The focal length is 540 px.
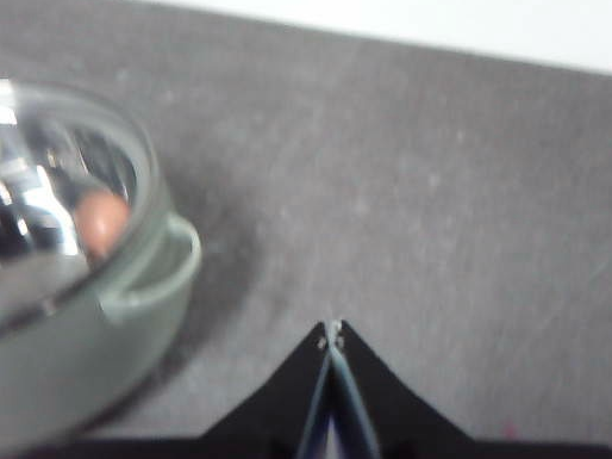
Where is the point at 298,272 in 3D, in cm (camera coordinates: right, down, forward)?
(-0.7, 3.8, 46.9)

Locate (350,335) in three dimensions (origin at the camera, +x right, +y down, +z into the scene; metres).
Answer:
(0.010, 0.025, 0.125)

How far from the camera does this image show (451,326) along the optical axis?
0.429 meters

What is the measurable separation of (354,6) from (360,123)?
21.9 centimetres

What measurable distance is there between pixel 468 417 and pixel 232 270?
8.87 inches

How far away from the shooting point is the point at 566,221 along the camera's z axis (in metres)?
0.503

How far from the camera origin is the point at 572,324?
42.6 cm

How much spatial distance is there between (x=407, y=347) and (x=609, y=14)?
1.654ft

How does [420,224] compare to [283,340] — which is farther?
[420,224]

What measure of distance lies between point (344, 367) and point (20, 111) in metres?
0.390

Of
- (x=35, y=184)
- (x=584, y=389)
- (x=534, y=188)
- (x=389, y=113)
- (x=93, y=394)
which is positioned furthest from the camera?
(x=389, y=113)

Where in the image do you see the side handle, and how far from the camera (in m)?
(162, 271), 0.340 m

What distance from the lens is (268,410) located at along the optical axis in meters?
0.087

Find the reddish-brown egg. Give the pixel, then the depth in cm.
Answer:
(100, 219), 40.5 cm

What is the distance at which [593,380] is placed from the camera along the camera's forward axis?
1.291 feet

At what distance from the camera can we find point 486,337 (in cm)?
42.0

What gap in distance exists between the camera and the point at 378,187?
53.9 cm

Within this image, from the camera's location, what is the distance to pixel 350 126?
1.993 ft

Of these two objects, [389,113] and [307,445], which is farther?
[389,113]
